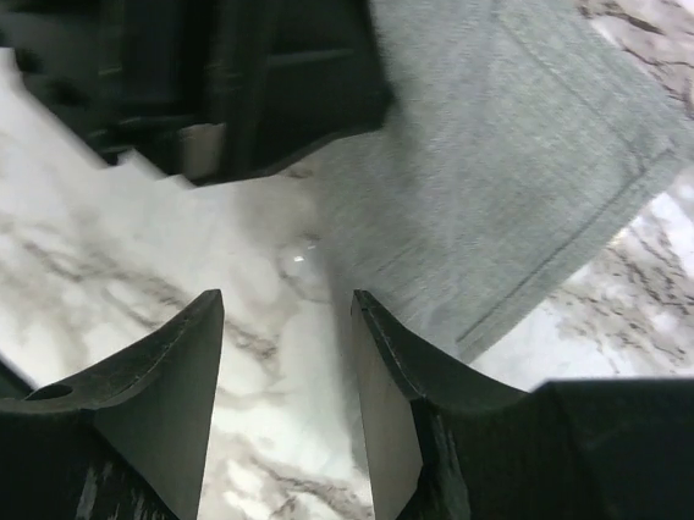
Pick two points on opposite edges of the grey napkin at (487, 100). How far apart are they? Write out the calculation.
Actual size ≈ 12.5 cm
Endpoints: (333, 267), (573, 9)
Apparent size = √((573 - 333)² + (267 - 9)²) = 352 px
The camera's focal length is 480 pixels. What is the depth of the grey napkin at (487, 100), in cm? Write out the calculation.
Depth = focal length · actual size / apparent size = 480 · 12.5 / 352 = 17.0 cm
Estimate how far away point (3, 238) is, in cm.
22.3
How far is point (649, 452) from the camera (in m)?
0.031
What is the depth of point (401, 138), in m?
0.179
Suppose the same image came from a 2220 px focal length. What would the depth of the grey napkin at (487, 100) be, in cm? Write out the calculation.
Depth = focal length · actual size / apparent size = 2220 · 12.5 / 352 = 78.8 cm
